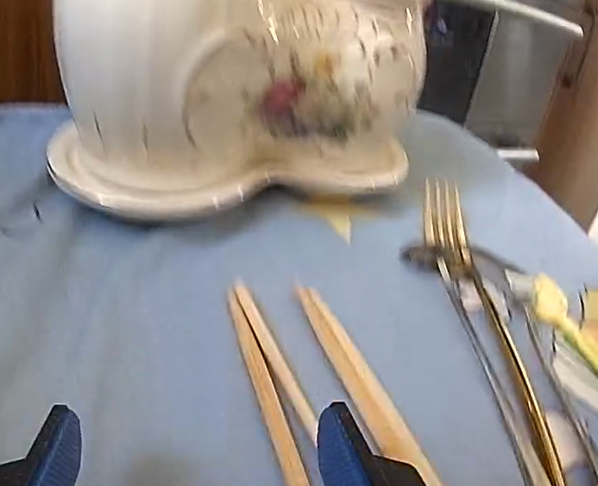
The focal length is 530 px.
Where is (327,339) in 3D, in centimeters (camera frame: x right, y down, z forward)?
(1.1, 3.4, 18.8)

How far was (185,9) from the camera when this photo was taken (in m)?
0.162

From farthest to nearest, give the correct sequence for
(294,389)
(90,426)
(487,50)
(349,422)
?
(487,50) → (294,389) → (90,426) → (349,422)

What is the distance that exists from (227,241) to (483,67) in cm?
57.8

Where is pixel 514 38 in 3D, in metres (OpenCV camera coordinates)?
(0.311, -0.285, 0.664)

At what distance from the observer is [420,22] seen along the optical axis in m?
0.227

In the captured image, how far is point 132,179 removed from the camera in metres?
0.205

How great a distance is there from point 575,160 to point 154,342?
3.340 ft

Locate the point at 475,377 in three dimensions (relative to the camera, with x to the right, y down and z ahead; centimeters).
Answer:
(7.0, 5.0, 19.3)

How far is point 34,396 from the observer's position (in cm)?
13.7

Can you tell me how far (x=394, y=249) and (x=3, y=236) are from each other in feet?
0.576

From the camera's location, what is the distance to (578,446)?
0.575 feet

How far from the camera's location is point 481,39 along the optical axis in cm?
63.4

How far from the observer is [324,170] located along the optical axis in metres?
0.249

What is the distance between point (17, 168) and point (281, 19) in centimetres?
14.1

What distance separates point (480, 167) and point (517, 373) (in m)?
0.197

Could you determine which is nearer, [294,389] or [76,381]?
[76,381]

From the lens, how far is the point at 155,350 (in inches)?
6.56

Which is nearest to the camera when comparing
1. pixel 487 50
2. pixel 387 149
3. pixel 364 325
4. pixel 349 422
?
pixel 349 422

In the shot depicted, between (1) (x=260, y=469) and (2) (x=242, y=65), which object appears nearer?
(1) (x=260, y=469)

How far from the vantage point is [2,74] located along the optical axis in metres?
0.373

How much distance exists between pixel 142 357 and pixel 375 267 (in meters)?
0.115

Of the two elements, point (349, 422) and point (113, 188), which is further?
point (113, 188)
